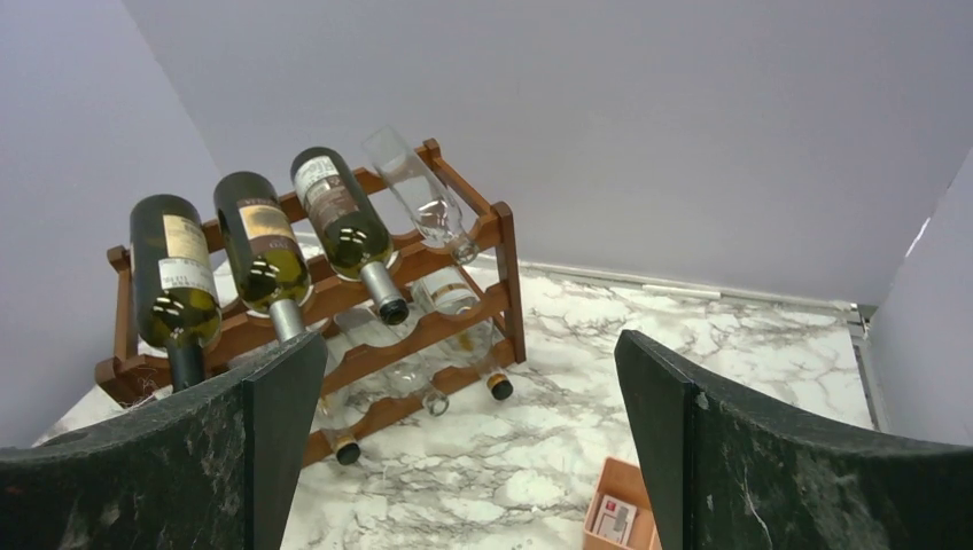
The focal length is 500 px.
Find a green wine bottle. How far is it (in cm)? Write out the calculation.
Pixel: (272, 275)
Endpoints: (230, 268), (296, 242)
Span in the image = sqrt((296 - 230)^2 + (268 - 242)^2) = 71 px
Actual span: about 7.1 cm
Depth = focal length * actual span / span in the image = 500 * 7.1 / 71 = 50.0 cm
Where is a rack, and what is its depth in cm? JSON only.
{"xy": [130, 372], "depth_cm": 45.2}
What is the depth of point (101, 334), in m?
0.830
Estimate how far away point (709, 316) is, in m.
0.764
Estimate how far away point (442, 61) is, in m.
0.701
